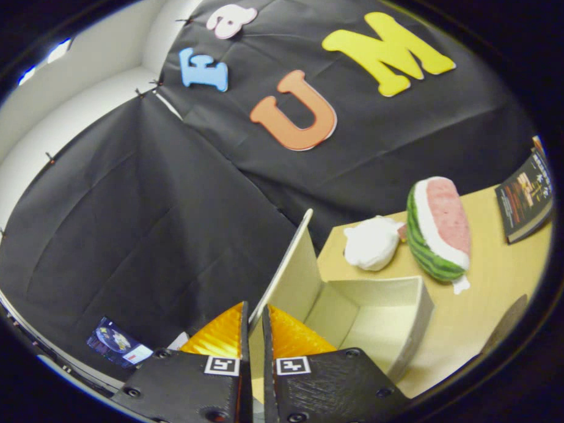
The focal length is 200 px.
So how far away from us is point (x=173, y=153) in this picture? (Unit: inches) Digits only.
34
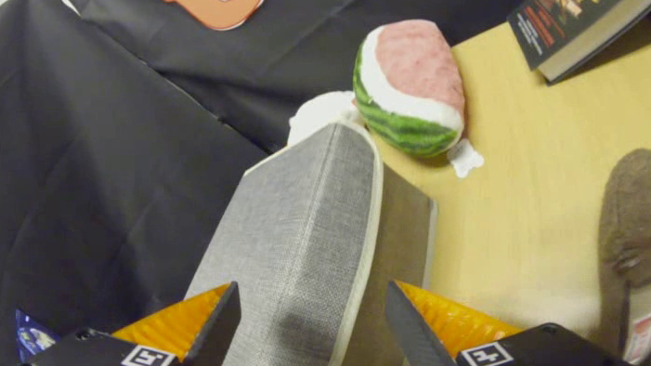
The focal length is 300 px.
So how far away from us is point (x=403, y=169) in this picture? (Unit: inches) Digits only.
18
